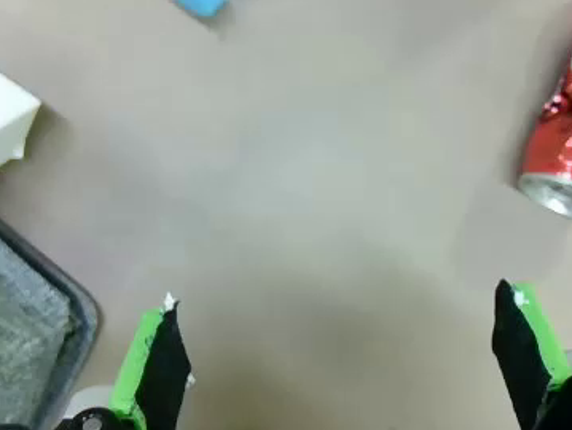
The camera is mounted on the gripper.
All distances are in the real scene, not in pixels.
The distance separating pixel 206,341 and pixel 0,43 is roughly 16.8 cm.
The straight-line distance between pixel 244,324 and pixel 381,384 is 6.7 cm.
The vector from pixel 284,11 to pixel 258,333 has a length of 14.5 cm.
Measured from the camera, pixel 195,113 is 25.0 cm away.
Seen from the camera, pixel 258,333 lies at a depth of 24.9 cm.
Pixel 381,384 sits 25.2 cm from the camera.
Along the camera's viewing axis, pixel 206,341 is 24.7 cm out.
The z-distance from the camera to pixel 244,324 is 24.9 cm.
